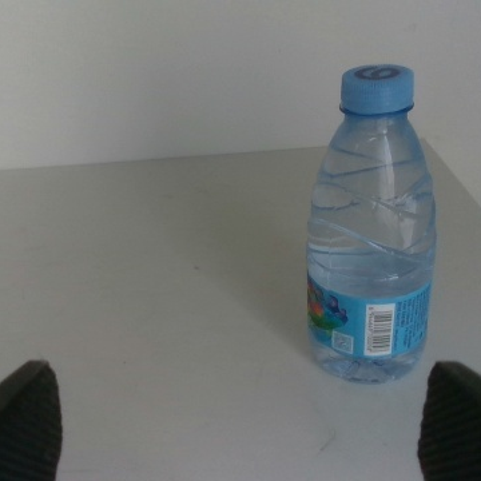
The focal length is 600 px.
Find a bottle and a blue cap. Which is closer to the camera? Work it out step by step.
Bottle: pixel (373, 227), depth ≈ 29.5 cm
Blue cap: pixel (376, 84), depth ≈ 26.4 cm
Depths: 26.4 < 29.5
Closer: blue cap
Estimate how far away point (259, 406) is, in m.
0.34
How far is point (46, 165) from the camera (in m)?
0.64
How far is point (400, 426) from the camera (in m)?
0.32
